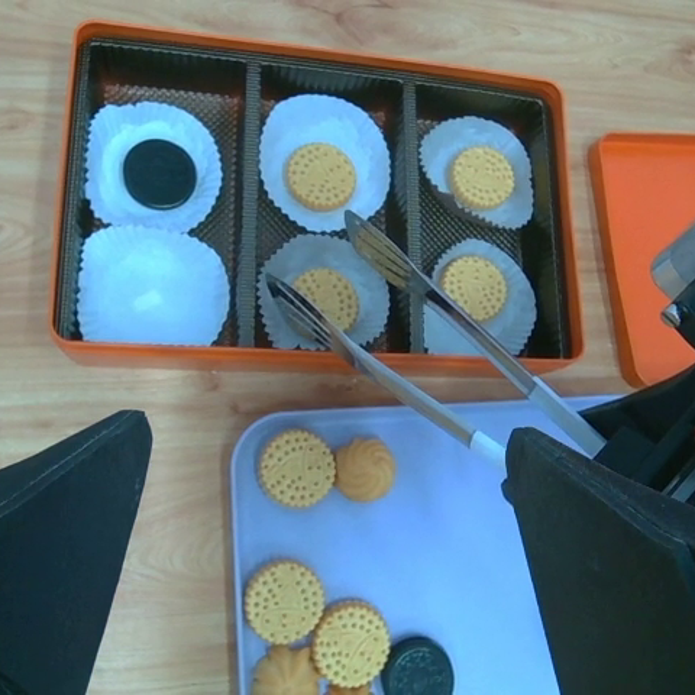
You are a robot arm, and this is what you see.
If I flick the orange box at pixel (225,78) sideways toward whichever left-or-right border of the image is closest, does it go left or right?
left
If I flick the orange box at pixel (225,78) sideways toward whichever left-or-right border of the image is closest, does it go left or right?
left
Treating the picture as a map oriented with south at the top, which is further south: the black cookie at pixel (417,669) or the golden cookie at pixel (319,173)?
the golden cookie
